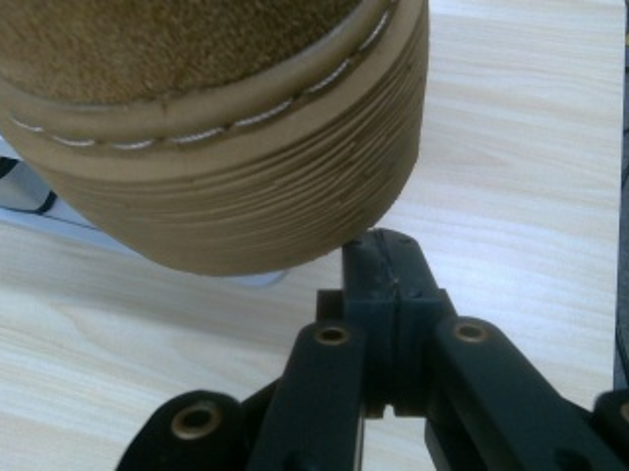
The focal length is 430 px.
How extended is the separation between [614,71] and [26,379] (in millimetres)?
457

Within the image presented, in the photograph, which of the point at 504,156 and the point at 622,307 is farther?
the point at 622,307

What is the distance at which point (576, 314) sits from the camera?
25.7cm

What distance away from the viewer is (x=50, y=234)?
0.302 metres

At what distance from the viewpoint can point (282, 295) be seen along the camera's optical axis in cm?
27.6

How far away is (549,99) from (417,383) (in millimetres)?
297

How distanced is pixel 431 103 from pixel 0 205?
11.88 inches

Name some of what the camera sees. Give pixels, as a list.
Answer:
- ribbed sole (246, 185)

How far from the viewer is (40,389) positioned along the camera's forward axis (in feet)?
0.896

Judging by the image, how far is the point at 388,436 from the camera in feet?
0.814

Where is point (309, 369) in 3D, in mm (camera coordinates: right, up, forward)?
(-1, -21, 66)

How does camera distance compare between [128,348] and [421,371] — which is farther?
[128,348]

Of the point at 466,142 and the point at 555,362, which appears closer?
the point at 555,362

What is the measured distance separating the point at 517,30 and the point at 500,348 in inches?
13.19

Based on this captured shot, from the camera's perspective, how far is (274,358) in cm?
26.6

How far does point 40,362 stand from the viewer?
27.8cm

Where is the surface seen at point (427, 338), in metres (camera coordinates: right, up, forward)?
(0.021, -0.019, 0.077)

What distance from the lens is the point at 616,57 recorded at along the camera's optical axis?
30.9 cm
